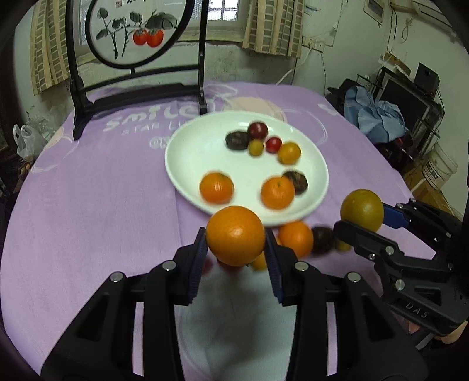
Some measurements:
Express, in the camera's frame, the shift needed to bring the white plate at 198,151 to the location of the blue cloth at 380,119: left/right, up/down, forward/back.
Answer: Right by 93.1 cm; up by 33.7 cm; forward by 45.9 cm.
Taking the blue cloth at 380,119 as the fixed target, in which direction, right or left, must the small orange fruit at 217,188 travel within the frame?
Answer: Right.
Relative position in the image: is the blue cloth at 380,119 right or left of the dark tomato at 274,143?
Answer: Right.
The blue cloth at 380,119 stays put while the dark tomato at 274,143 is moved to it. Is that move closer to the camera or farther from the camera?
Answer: Farther.
